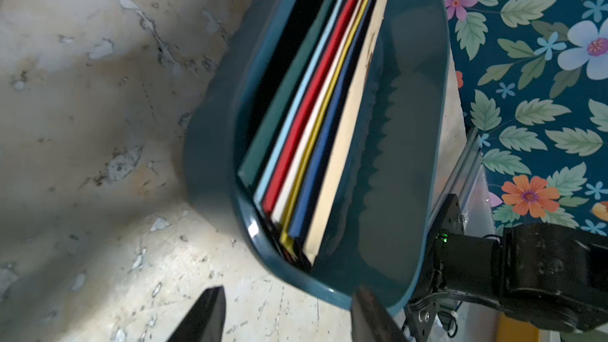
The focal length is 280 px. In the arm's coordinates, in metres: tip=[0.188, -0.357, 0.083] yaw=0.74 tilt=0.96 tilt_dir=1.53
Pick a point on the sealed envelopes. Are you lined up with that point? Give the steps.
Sealed envelopes: pixel (327, 113)
Where the gripper would land if lowered straight down: (193, 262)
Offset right in the picture ≈ 0.016 m
Offset up in the picture ≈ 0.062 m
Picture right, in the arm's axes = (cos(yaw), sin(yaw)) = (cos(0.74), sin(0.74)) = (0.738, 0.674)
Picture up, in the arm's axes = (-sin(yaw), cos(yaw)) = (-0.674, 0.738)
Move = offset right · picture right + offset up · picture up = 0.016 · (0.738, 0.674) + 0.062 · (-0.674, 0.738) = (-0.030, 0.057) m
New position = tip + move = (0.188, -0.357) + (-0.030, 0.057) = (0.158, -0.300) m
Length of the move = √((-0.030)² + 0.057²) = 0.064 m
Lined up (within 0.02 m)? 0.064 ≥ 0.02, so no
